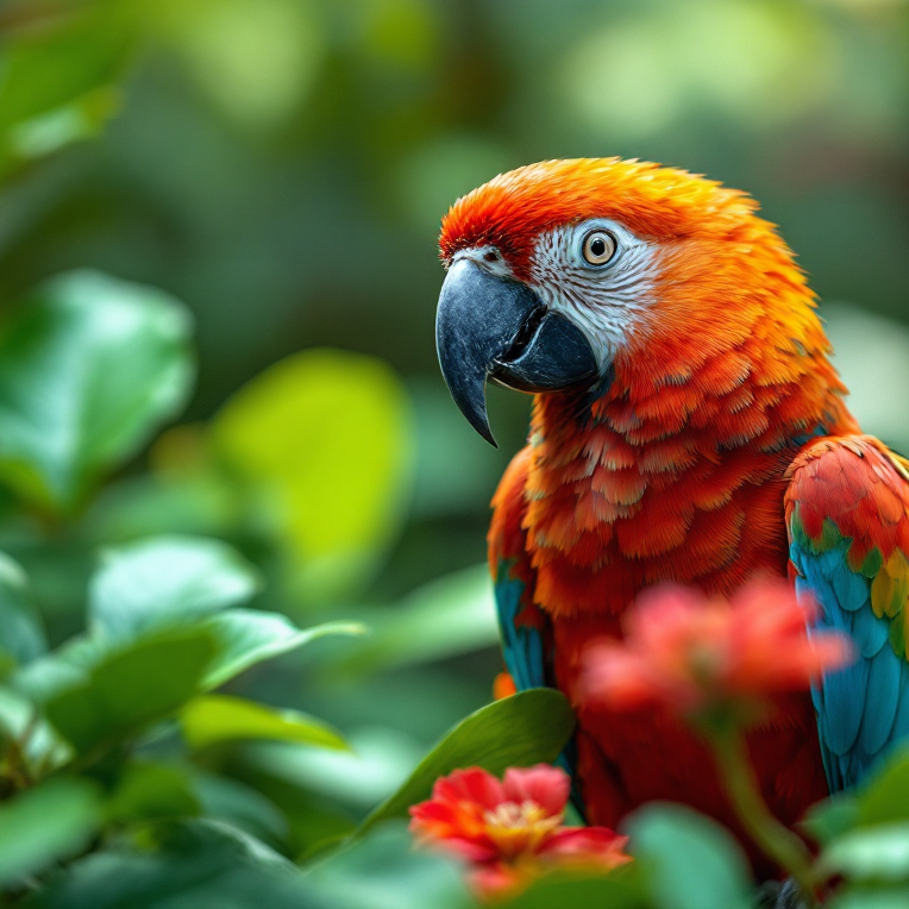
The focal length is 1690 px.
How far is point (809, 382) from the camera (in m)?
0.56
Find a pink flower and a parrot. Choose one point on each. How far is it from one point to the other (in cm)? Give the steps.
Pink flower: at (710, 652), depth ≈ 35.5 cm
Parrot: at (696, 482), depth ≈ 54.4 cm
Difference across the image ≈ 4.2 cm
Depth difference = 54.4 - 35.5 = 18.9 cm
Distance = sqrt(difference across the image^2 + depth difference^2) = sqrt(4.2^2 + 18.9^2) = 19.4 cm
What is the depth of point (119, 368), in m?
0.64
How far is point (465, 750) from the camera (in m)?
0.47
